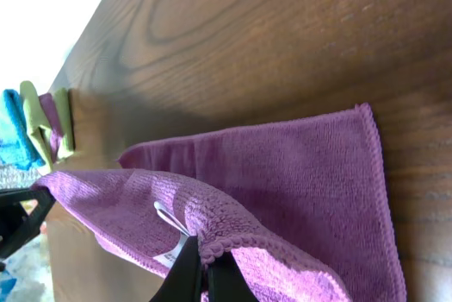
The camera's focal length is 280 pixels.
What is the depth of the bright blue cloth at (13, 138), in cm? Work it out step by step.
True span ≈ 14.8 cm
Opposite edges: (0, 100), (25, 169)
Span in the image = √((25 − 0)² + (169 − 100)²) = 73 px
Distance = focal length × true span ÷ span in the image = 280 × 14.8 ÷ 73 = 56.8 cm
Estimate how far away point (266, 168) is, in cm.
17.6
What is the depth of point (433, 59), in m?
0.111
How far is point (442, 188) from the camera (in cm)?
11.2
